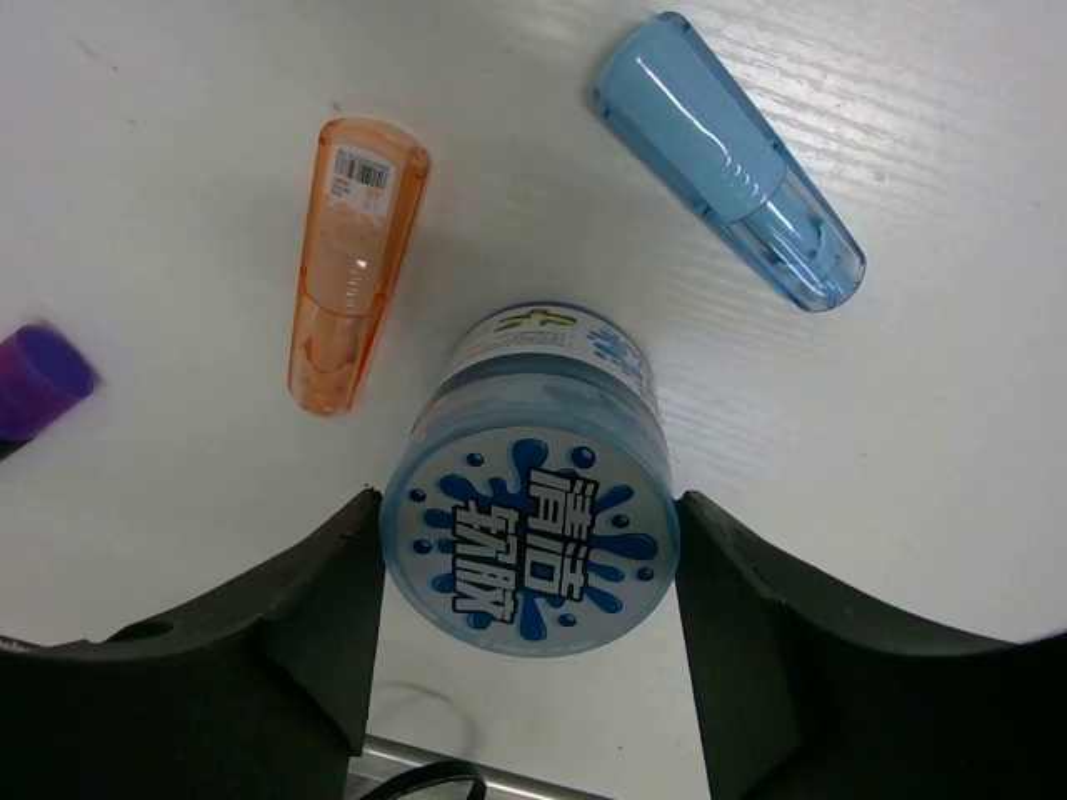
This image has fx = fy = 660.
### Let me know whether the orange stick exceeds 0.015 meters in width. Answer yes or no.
Yes.

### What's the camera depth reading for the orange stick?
0.173 meters.

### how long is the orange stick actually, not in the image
0.084 meters.

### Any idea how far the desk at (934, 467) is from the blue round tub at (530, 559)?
0.139 meters.

